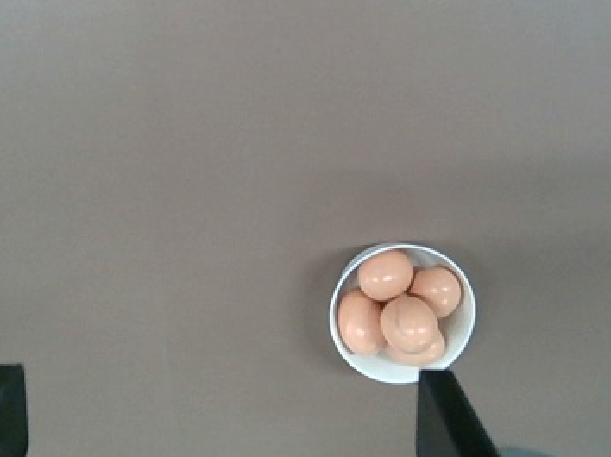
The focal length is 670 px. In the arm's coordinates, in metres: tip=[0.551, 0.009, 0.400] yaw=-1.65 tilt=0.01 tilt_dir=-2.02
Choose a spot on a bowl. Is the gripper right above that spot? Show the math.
Bowl: at (458, 326)
Spot straight below the gripper: (247, 154)
Offset right in the image: about 0.170 m
Offset up in the image: about -0.139 m
Image right, in the arm's axes = (cos(yaw), sin(yaw)) = (cos(-1.65), sin(-1.65)) = (-0.079, -0.997)
Image up, in the arm's axes = (-sin(yaw), cos(yaw)) = (0.997, -0.079)
Move = offset right * image right + offset up * image up = 0.170 * (-0.079, -0.997) + (-0.139) * (0.997, -0.079) = (-0.152, -0.159) m
New position = tip + move = (0.551, 0.009) + (-0.152, -0.159) = (0.399, -0.150) m
Length of the move = sqrt((-0.152)^2 + (-0.159)^2) = 0.220 m
Lined up (within 0.02 m)? 0.220 >= 0.02, so no
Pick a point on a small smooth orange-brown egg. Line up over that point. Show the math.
Small smooth orange-brown egg: at (358, 314)
Spot straight below the gripper: (247, 154)
Offset right in the image: about 0.086 m
Offset up in the image: about -0.125 m
Image right, in the arm's axes = (cos(yaw), sin(yaw)) = (cos(-1.65), sin(-1.65)) = (-0.079, -0.997)
Image up, in the arm's axes = (-sin(yaw), cos(yaw)) = (0.997, -0.079)
Move = offset right * image right + offset up * image up = 0.086 * (-0.079, -0.997) + (-0.125) * (0.997, -0.079) = (-0.131, -0.076) m
New position = tip + move = (0.551, 0.009) + (-0.131, -0.076) = (0.420, -0.067) m
Length of the move = sqrt((-0.131)^2 + (-0.076)^2) = 0.151 m
Lined up before the move (within 0.02 m)? 0.151 >= 0.02, so no
